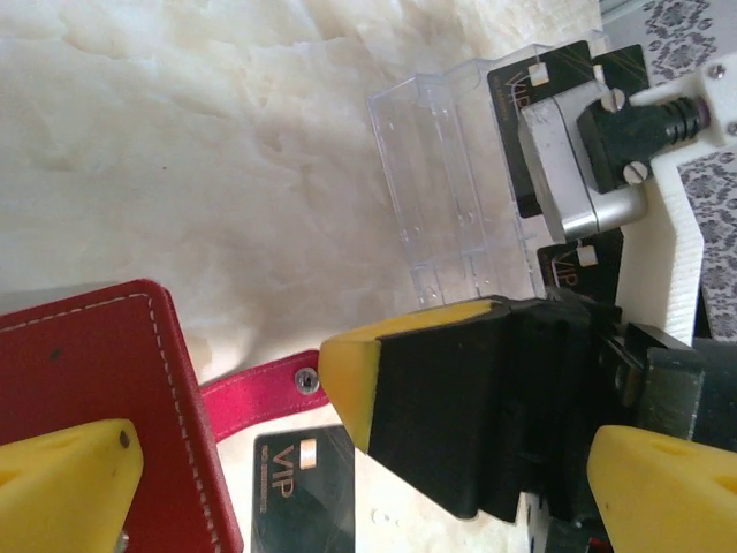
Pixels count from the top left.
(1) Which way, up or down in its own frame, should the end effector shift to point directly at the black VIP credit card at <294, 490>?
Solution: Down
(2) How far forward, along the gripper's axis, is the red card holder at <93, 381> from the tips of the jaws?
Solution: 1.3 centimetres
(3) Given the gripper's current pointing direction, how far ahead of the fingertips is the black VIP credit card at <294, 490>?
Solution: 6.2 centimetres
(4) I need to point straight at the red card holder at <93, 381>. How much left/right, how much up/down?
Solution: Left 6.2 centimetres and up 0.6 centimetres
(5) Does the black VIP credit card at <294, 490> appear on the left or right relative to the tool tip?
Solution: Left
